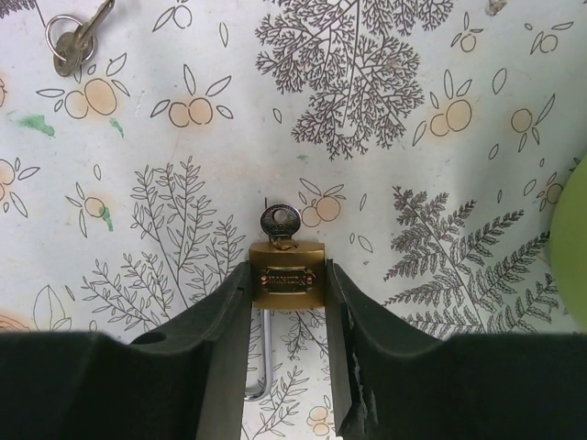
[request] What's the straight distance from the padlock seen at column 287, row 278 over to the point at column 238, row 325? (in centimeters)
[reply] 4.1 centimetres.
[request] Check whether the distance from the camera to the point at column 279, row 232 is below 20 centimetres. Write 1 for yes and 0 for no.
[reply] 1
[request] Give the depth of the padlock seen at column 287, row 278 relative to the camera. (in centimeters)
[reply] 14.4 centimetres.
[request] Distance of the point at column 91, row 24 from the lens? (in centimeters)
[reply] 12.3 centimetres.
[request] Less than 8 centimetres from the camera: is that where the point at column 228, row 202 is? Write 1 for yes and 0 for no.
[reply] 0
